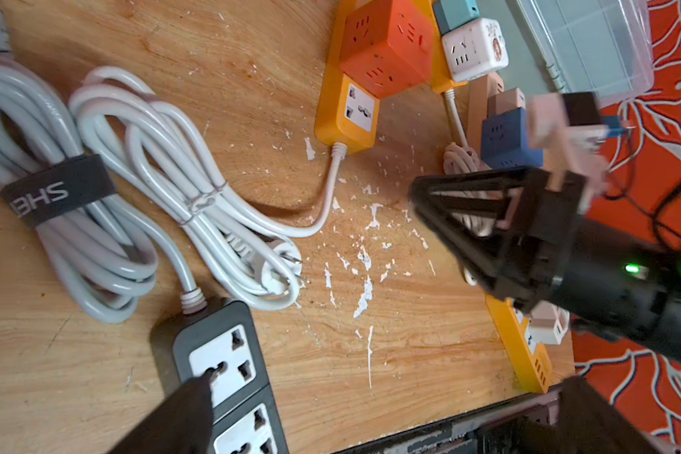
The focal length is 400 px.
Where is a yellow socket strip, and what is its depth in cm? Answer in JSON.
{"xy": [348, 106], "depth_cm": 34.9}
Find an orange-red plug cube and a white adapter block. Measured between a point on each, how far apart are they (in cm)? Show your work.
Orange-red plug cube: pixel (391, 38), depth: about 31.8 cm
White adapter block: pixel (474, 45), depth: about 45.6 cm
Difference across the image: about 10.5 cm
Depth difference = 45.6 - 31.8 = 13.8 cm
Total distance = sqrt(difference across the image^2 + depth difference^2) = sqrt(10.5^2 + 13.8^2) = 17.3 cm
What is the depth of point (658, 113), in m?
0.76
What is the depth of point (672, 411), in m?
0.64
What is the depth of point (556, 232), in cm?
23.5
